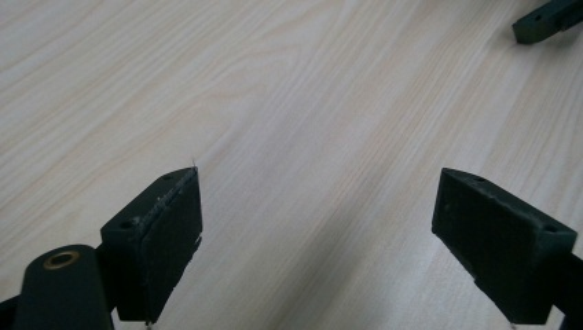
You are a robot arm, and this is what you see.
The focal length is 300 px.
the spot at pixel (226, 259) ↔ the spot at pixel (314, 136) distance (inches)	3
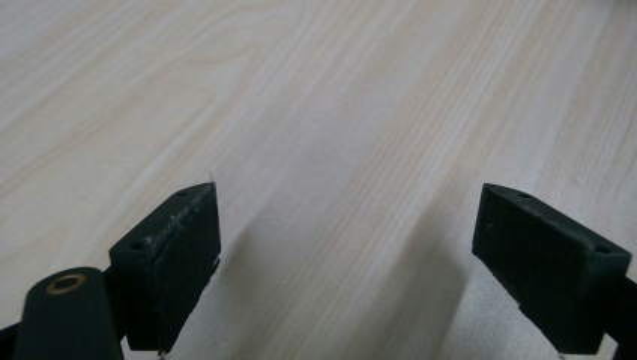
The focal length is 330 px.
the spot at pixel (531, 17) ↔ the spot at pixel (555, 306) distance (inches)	6
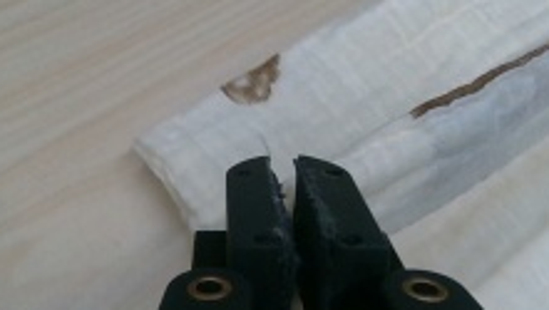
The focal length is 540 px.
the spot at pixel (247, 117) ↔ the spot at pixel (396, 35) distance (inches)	3
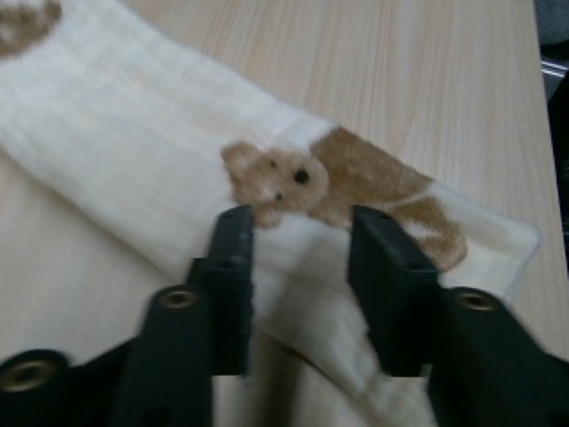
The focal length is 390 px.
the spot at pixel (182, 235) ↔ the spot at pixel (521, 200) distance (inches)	5
